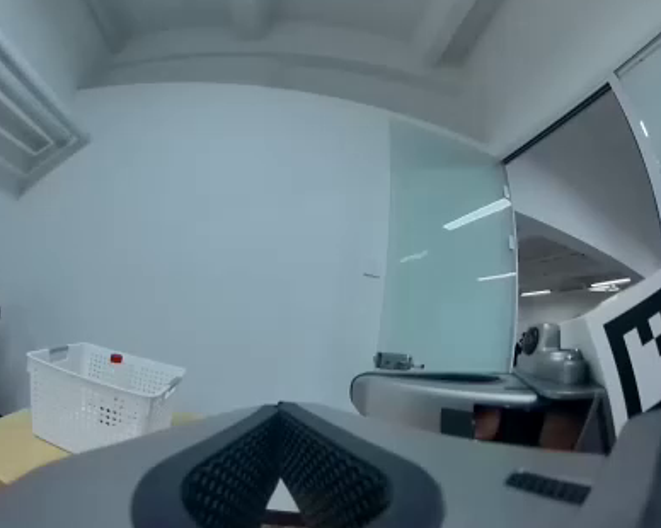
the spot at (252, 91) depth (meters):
1.43
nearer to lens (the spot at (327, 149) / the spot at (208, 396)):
spot at (208, 396)
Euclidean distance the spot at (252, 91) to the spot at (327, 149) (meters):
0.64
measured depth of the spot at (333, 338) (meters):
1.26
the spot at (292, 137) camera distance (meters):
1.42
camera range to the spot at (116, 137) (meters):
1.16
